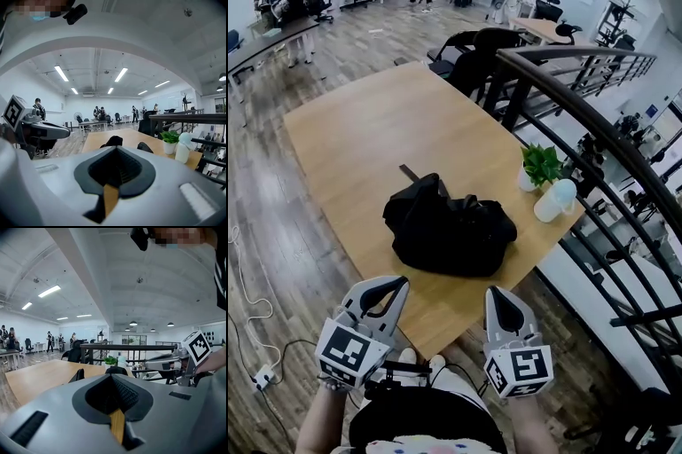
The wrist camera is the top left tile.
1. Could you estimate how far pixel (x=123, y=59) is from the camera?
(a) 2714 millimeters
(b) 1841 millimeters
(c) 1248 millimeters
a
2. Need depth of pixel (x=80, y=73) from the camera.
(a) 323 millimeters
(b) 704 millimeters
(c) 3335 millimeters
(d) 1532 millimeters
c
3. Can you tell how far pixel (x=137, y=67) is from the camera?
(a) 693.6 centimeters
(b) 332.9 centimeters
b
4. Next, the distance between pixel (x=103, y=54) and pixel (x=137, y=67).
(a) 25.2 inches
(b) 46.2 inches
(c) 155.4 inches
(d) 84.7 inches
d
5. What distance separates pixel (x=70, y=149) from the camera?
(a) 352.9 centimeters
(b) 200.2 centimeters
b
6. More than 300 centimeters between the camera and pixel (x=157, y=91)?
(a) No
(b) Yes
b
